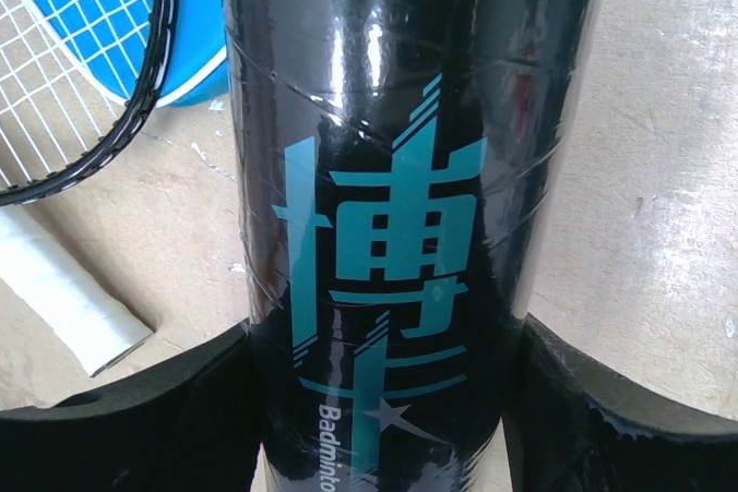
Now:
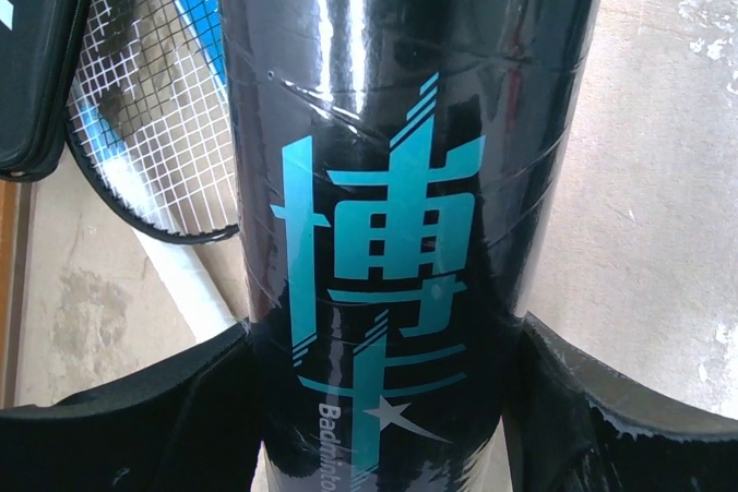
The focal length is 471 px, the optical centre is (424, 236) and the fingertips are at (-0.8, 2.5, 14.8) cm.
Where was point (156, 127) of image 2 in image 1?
out of view
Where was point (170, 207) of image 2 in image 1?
out of view
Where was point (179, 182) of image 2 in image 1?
out of view
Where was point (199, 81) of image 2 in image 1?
out of view
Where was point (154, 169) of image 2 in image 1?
out of view
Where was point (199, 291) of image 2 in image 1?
[40, 264]
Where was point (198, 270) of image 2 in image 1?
[33, 235]
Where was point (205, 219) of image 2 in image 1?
[34, 161]
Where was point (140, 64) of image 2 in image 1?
out of view
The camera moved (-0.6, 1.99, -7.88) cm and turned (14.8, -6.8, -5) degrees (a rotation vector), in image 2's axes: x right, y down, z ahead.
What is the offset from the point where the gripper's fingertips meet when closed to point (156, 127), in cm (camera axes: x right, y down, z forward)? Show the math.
In image 1: out of view, so can't triangulate
Depth ≈ 29.6 cm
Right of the camera ≈ -17.0 cm
Down from the camera ≈ -7.0 cm
From the fingertips = (right, down, depth) − fingertips = (-17.0, -7.0, 29.6) − (-0.8, 2.5, 14.8) = (-16.2, -9.5, 14.8) cm
Would the fingertips close on that exact spot? no
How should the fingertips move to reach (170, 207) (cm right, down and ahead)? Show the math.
In image 1: out of view, so can't triangulate
Depth ≈ 29.8 cm
Right of the camera = (x − centre x) × depth / focal length = (170 − 424) × 29.8 / 471 = -16.1 cm
Down from the camera = (y − centre y) × depth / focal length = (207 − 236) × 29.8 / 471 = -1.8 cm
From the fingertips = (right, down, depth) − fingertips = (-16.1, -1.8, 29.8) − (-0.8, 2.5, 14.8) = (-15.3, -4.3, 15.0) cm
Would the fingertips close on that exact spot? no
